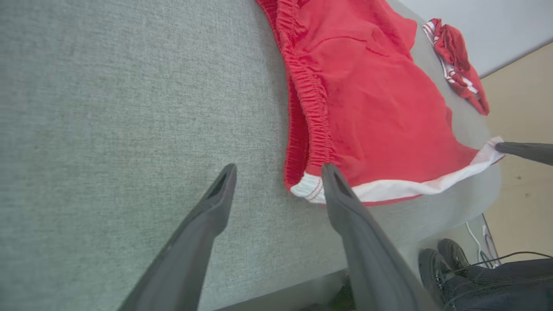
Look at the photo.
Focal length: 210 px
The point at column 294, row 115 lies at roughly 16.2 cm from the camera.
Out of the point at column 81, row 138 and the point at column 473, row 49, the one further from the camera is the point at column 473, row 49.
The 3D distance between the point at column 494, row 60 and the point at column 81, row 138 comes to 154.7 cm.
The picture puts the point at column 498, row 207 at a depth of 109.5 cm.
